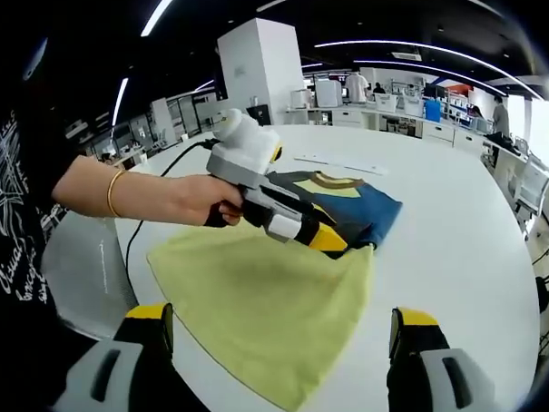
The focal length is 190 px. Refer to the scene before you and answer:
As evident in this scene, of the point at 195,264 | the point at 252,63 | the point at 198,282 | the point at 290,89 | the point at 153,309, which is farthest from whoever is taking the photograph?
the point at 290,89

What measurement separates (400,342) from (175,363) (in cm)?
22.6

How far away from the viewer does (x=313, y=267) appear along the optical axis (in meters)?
0.243

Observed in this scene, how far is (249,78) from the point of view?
2.552 m

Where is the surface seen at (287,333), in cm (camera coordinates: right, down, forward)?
(1.3, 13.5, 17.0)

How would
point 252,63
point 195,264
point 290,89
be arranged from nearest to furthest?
point 195,264
point 252,63
point 290,89

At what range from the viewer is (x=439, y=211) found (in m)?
0.281

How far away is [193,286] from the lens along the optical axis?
0.795 ft

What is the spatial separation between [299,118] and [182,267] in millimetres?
3243

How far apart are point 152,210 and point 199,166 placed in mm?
622

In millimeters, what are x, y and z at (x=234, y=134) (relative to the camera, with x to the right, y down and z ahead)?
(-40, -71, 178)

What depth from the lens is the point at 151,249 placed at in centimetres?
33.2

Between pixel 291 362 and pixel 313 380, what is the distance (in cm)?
3.0

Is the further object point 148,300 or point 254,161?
point 148,300

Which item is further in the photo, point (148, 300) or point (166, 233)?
point (166, 233)

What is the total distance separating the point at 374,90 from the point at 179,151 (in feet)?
21.353

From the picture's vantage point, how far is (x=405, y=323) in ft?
0.218

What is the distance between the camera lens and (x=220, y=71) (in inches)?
109.12

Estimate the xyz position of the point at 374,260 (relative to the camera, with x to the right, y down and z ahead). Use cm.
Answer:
(13.8, 7.4, 23.0)

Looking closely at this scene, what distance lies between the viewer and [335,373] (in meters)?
0.121

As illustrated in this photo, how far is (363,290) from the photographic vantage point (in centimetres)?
19.3

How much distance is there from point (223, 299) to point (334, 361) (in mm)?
155

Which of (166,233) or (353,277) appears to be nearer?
(353,277)
